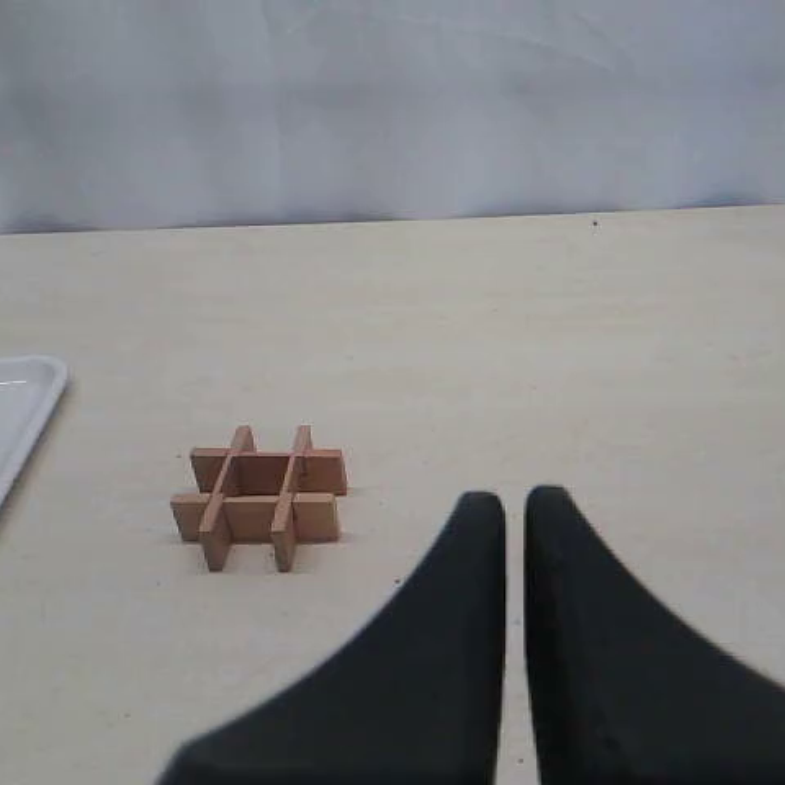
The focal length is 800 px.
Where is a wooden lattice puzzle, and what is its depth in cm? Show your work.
Position in the image: (260, 497)
Endpoints: (172, 497), (334, 497)
Span in pixels = 334 - 172 = 162 px
Actual span: about 7.5 cm
Distance from the camera = focal length * actual span / span in pixels = 800 * 7.5 / 162 = 37.0 cm
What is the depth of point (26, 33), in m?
0.605
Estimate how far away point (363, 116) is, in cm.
64.9
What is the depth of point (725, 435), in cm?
44.4
